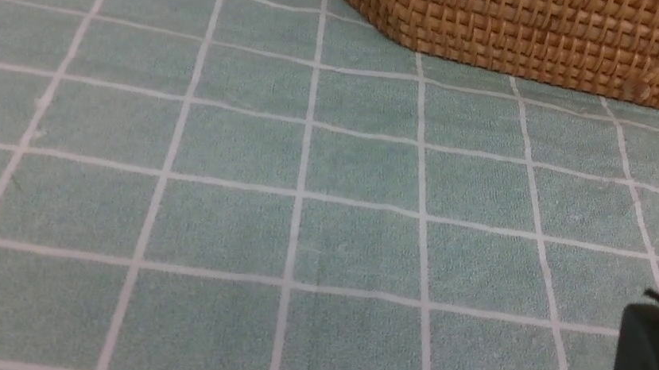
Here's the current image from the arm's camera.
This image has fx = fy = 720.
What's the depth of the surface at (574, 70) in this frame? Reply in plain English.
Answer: The camera is 13.5 inches from the surface at (574, 70).
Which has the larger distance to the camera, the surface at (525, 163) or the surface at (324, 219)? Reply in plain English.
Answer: That would be the surface at (525, 163).
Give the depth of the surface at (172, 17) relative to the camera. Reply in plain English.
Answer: About 13.7 inches.
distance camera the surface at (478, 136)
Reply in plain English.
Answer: The depth is 13.0 inches.
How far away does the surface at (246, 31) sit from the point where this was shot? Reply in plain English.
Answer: Around 13.8 inches.
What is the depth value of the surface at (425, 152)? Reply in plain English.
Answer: Around 12.5 inches.
